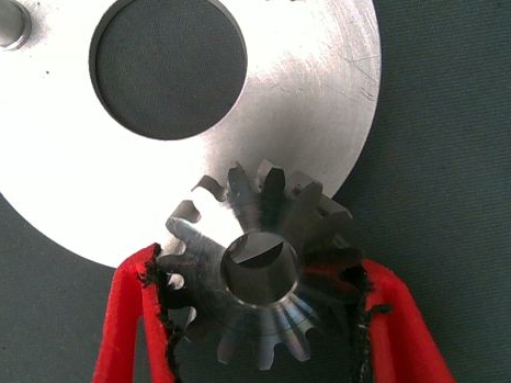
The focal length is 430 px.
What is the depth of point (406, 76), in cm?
14.3
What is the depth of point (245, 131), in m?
0.137
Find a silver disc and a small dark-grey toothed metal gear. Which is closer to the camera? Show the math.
Silver disc: at (99, 186), depth ≈ 13.7 cm
Small dark-grey toothed metal gear: at (257, 257), depth ≈ 10.8 cm
Compare the depths: 10.8 < 13.7
Answer: small dark-grey toothed metal gear
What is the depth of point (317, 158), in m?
0.138
